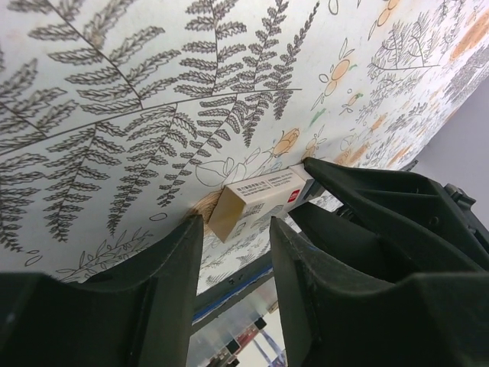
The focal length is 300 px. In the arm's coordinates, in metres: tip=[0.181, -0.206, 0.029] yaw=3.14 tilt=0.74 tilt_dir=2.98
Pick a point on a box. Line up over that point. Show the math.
Box: pixel (247, 206)
Where the gripper would land: (232, 219)
Gap right in the picture ≈ 0.007 m
Gap up in the picture ≈ 0.011 m
Picture right, in the arm's axes = (cos(yaw), sin(yaw)) = (cos(3.14), sin(3.14)) = (-1.000, 0.002)
Picture up, in the arm's axes = (-sin(yaw), cos(yaw)) = (-0.002, -1.000)
Move = gap right × picture right + gap up × picture up = 0.007 × (-1.000, 0.002) + 0.011 × (-0.002, -1.000) = (-0.007, -0.011) m
Goal = tip + move = (0.181, -0.206) + (-0.007, -0.011) = (0.174, -0.217) m
Distance to move = √((-0.007)² + (-0.011)²) = 0.013 m
Lined up before the move (within 0.02 m)? 0.013 < 0.02, so yes
